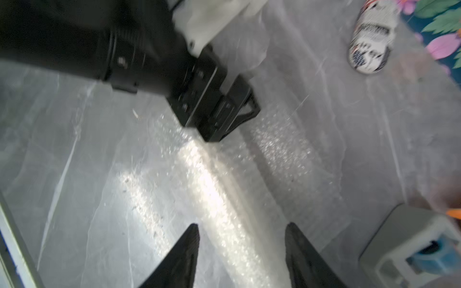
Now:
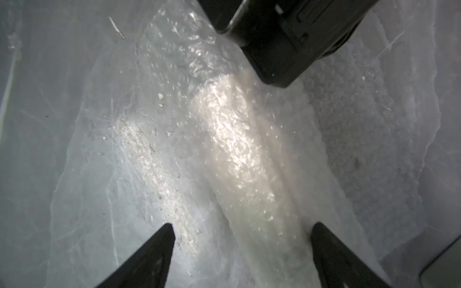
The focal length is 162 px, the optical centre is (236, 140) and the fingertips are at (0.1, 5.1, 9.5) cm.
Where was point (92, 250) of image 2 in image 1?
[113, 262]
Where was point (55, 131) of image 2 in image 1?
[95, 180]
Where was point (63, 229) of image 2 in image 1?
[95, 248]
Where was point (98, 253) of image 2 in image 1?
[117, 264]
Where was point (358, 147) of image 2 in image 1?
[290, 168]
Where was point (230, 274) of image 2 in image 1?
[213, 273]
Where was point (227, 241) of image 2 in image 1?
[209, 246]
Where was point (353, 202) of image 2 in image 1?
[294, 206]
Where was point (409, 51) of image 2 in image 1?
[314, 105]
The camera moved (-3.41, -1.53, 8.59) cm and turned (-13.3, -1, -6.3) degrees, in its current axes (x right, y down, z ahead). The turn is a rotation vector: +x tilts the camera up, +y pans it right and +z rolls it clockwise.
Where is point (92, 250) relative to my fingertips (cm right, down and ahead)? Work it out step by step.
Same point in image 1: (113, 262)
Lens distortion: small
Without the rotation = (113, 262) rotated by (13.3, 1, 6.3) degrees = (123, 199)
Disparity in y = 199 - 250 = -51 px
Pixels from centre = 199 - 140 = 59 px
Depth = (focal length * move down - pixels from centre * move ahead) / disparity = (162 * (-1.53) - 59 * 8.59) / (-51) = (-247.86 - 506.81) / (-51) = -754.67 / (-51) = 14.8 cm
Right of the camera ~ -13.3 cm
Down from the camera ~ 9.5 cm
Offset = (right, down, depth) - fingertips = (-13.3, 9.5, 14.8) - (0.1, 5.1, 9.5) = (-13.4, 4.4, 5.3) cm
Between the fingers? no
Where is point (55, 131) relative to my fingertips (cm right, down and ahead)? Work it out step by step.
Same point in image 1: (95, 180)
Lens distortion: small
Without the rotation = (95, 180) rotated by (13.3, 1, 6.3) degrees = (101, 126)
Disparity in x = 101 - 55 = 46 px
Pixels from centre = 101 - 236 = -135 px
Depth = (focal length * move right - pixels from centre * move ahead) / disparity = (162 * (-3.41) - (-135) * 8.59) / 46 = (-552.42 - (-1159.65)) / 46 = 607.23 / 46 = 13.2 cm
Right of the camera ~ -14.9 cm
Down from the camera ~ -0.7 cm
Offset = (right, down, depth) - fingertips = (-14.9, -0.7, 13.2) - (0.1, 5.1, 9.5) = (-15.0, -5.8, 3.7) cm
Between the fingers? no
